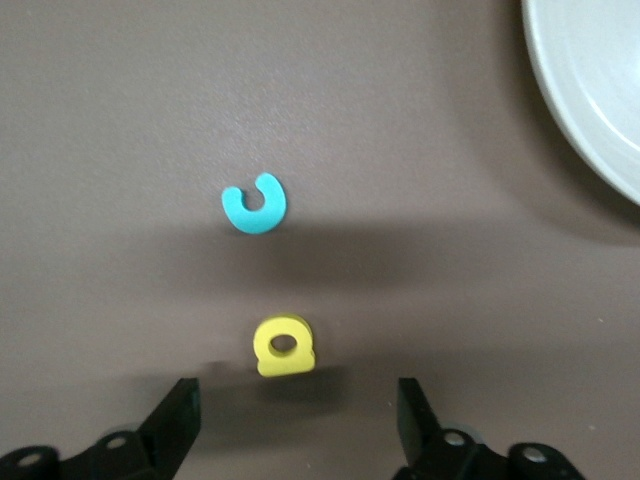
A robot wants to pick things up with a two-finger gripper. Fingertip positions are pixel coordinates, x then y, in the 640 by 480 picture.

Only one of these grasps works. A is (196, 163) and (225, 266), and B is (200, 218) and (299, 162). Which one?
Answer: B

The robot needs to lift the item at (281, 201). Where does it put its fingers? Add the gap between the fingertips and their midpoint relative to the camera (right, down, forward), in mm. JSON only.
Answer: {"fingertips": [[244, 152], [270, 256]], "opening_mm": 43, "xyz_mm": [-27, -16, 159]}

